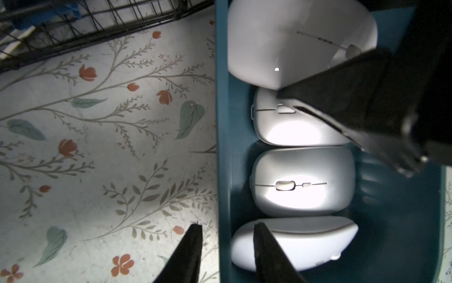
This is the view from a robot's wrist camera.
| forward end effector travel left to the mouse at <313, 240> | 11 millimeters |
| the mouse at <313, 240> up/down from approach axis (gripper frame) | 25 millimeters down |
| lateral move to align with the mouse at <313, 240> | 64 millimeters right |
